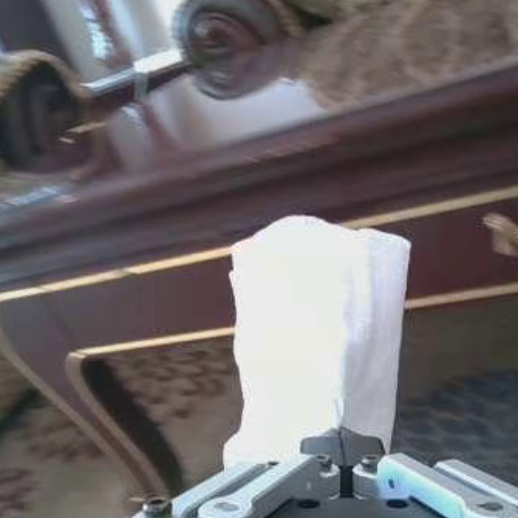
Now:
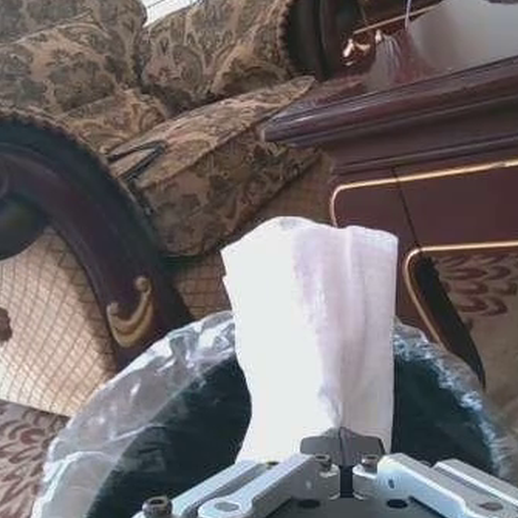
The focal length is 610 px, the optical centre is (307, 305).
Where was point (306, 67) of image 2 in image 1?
[21, 164]
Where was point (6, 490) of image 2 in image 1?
out of view
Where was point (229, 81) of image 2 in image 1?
out of view
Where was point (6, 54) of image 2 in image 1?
out of view
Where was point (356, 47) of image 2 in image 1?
[78, 143]
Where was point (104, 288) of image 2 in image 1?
out of view
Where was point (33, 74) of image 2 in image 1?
out of view
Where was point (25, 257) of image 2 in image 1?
out of view
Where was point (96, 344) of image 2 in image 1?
out of view
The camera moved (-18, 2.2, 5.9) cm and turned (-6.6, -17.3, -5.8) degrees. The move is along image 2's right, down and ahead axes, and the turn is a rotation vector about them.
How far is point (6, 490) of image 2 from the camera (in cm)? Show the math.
In image 1: out of view, so can't triangulate
Depth by eye ≈ 124.1 cm
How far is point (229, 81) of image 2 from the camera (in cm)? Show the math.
In image 1: out of view, so can't triangulate
Depth by eye ≈ 146.4 cm
